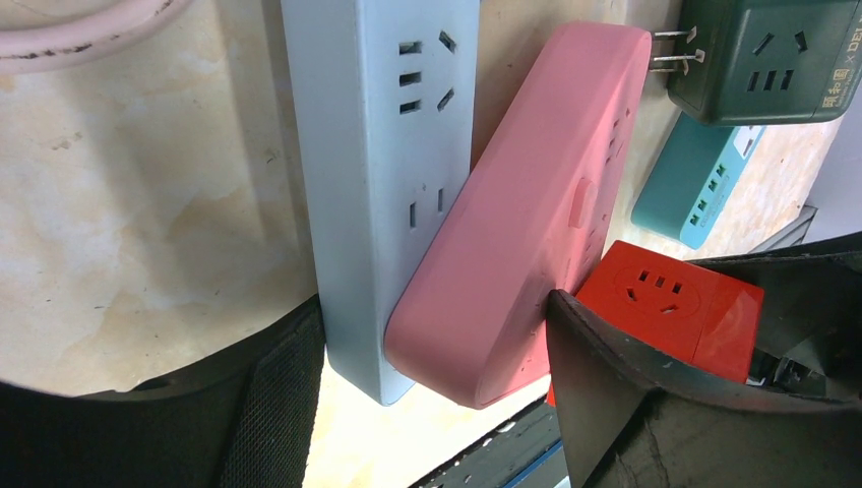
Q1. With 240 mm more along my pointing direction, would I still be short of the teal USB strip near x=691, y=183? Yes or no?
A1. no

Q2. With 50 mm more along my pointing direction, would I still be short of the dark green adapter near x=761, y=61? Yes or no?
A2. yes

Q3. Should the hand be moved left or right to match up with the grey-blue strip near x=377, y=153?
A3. left

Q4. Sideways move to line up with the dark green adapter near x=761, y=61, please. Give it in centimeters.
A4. right by 13.2 cm

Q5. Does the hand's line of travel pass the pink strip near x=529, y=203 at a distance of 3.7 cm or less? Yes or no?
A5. no

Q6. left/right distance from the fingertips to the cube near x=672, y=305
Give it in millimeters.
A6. right by 87 mm

